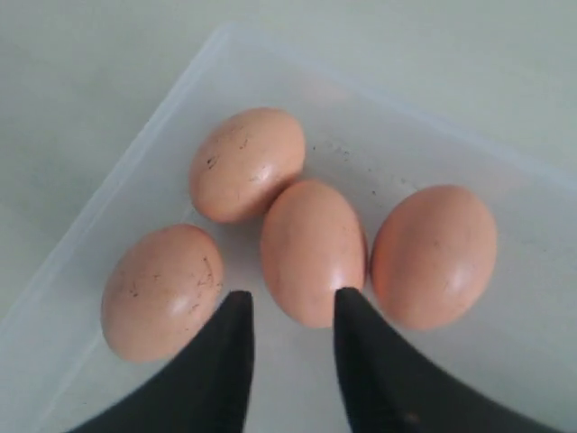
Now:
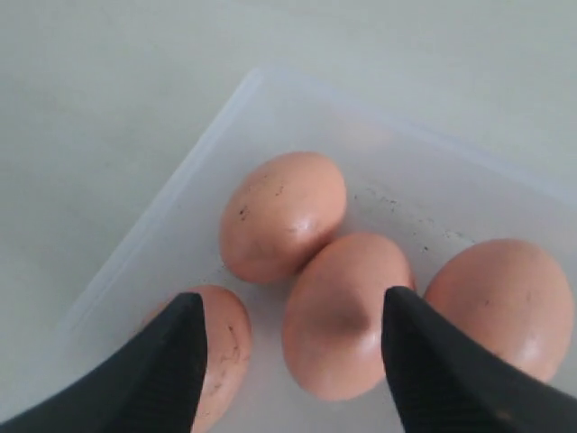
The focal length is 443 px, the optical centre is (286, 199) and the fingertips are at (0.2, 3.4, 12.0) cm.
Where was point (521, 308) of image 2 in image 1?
[455, 246]
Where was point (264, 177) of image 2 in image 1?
[230, 130]
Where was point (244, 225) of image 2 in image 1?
[212, 174]
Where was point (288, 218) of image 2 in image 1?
[251, 169]
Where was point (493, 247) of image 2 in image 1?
[432, 194]
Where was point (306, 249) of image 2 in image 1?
[268, 194]
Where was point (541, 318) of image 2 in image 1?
[470, 254]
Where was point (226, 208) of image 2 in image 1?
[196, 156]
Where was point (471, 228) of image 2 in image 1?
[414, 175]
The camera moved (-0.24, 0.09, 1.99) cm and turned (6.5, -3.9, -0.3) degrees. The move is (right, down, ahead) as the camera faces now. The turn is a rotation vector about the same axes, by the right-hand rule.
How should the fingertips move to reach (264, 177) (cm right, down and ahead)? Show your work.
Same point in image 1: (230, 130)
Lens distortion: small
With the camera's turn undone = (230, 130) rotated by (-6.5, 3.9, 0.3) degrees = (261, 181)
Disparity in y = 181 - 177 = 4 px, too small to triangulate
Depth ≈ 16.2 cm
Right of the camera = (x - centre x) × depth / focal length = (264 - 286) × 16.2 / 443 = -0.8 cm
Down from the camera = (y - centre y) × depth / focal length = (177 - 199) × 16.2 / 443 = -0.8 cm
Offset = (right, down, depth) - fingertips = (-0.8, -0.8, 16.2) - (0.2, 3.4, 12.0) = (-1.0, -4.2, 4.2) cm
If I closed now, would that point be between the fingertips? no
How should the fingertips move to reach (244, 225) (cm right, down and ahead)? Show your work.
Same point in image 1: (212, 174)
Lens distortion: small
With the camera's turn undone = (212, 174) rotated by (-6.5, 3.9, 0.3) degrees = (243, 224)
Disparity in x = 243 - 244 = -1 px, too small to triangulate
Depth ≈ 15.6 cm
Right of the camera = (x - centre x) × depth / focal length = (244 - 286) × 15.6 / 443 = -1.5 cm
Down from the camera = (y - centre y) × depth / focal length = (225 - 199) × 15.6 / 443 = 0.9 cm
Offset = (right, down, depth) - fingertips = (-1.5, 0.9, 15.6) - (0.2, 3.4, 12.0) = (-1.7, -2.5, 3.6) cm
If I closed now, would that point be between the fingertips? no
